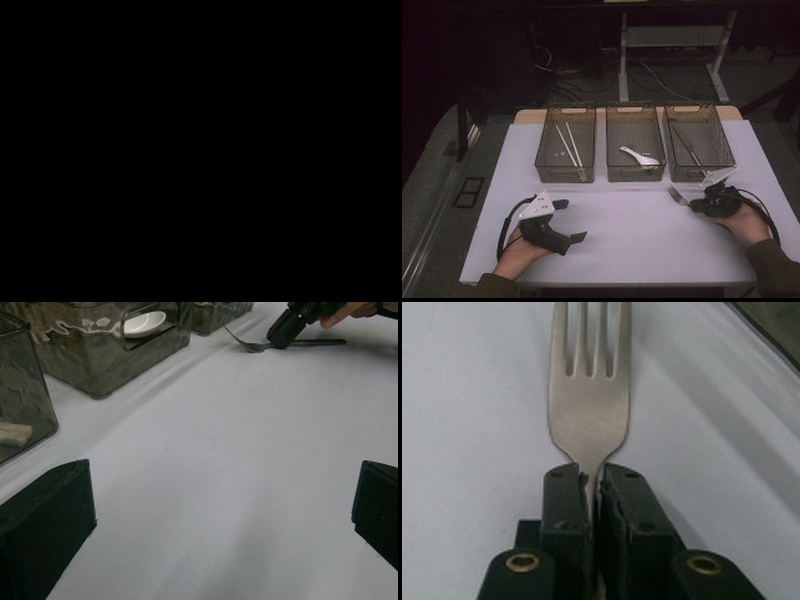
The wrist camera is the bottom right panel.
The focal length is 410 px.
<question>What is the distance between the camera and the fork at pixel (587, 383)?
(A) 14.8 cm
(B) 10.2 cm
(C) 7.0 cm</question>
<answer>(B)</answer>
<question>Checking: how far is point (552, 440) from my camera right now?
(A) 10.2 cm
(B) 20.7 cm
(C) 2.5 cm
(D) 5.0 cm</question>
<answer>(A)</answer>
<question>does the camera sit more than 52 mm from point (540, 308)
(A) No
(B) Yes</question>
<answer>(B)</answer>
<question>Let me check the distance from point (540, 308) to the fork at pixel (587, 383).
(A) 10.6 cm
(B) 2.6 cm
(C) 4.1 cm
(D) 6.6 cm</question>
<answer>(C)</answer>
